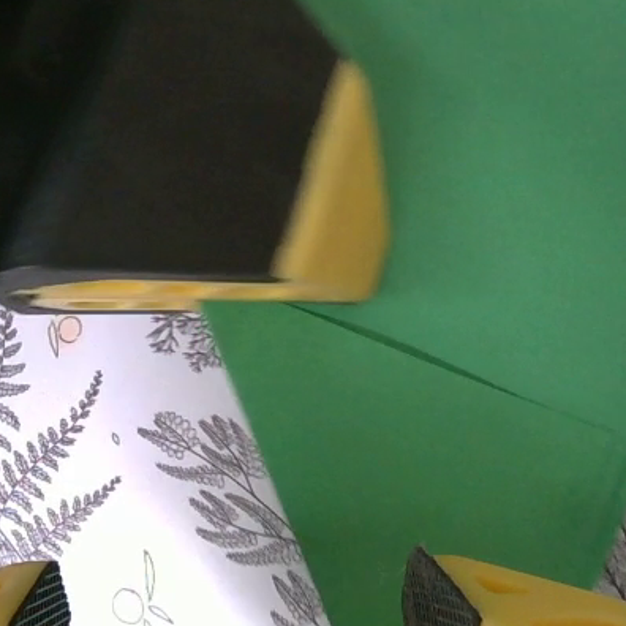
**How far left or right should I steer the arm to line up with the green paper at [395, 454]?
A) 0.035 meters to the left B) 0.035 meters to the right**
B

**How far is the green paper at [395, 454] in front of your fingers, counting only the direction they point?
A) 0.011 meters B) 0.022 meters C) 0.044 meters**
C

